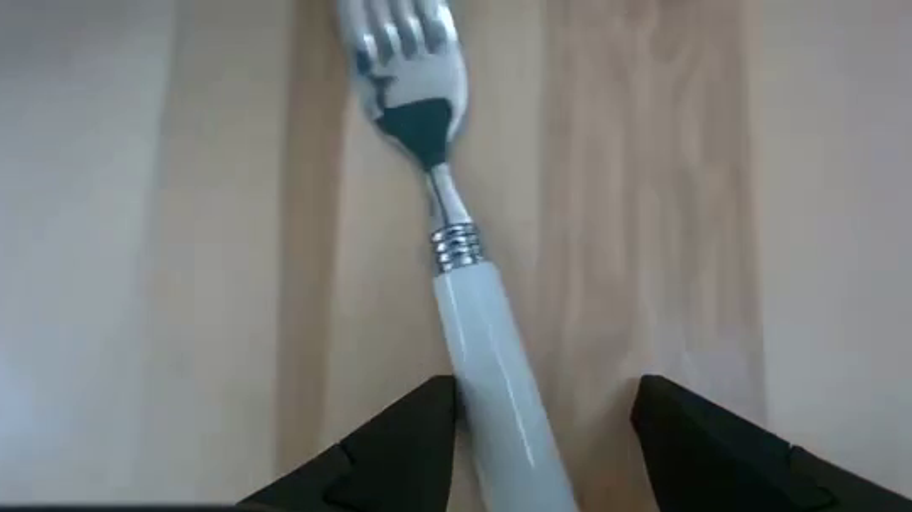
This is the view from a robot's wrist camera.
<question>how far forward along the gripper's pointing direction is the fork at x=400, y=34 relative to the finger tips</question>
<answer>3.0cm.</answer>
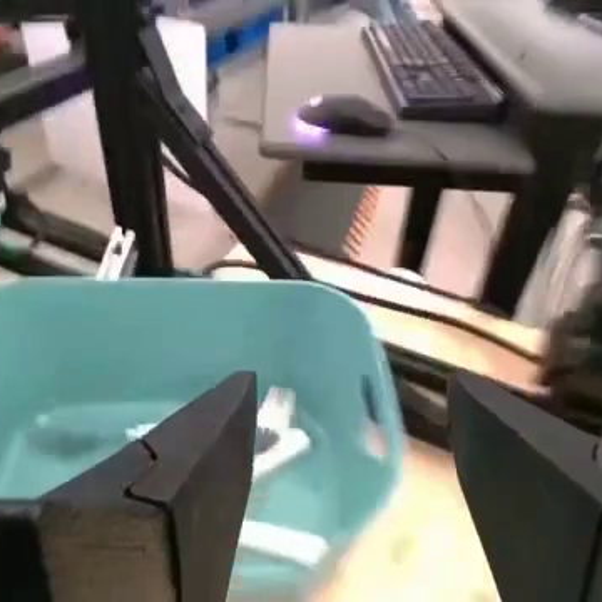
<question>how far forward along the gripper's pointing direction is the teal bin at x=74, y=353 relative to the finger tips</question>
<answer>24.3cm.</answer>
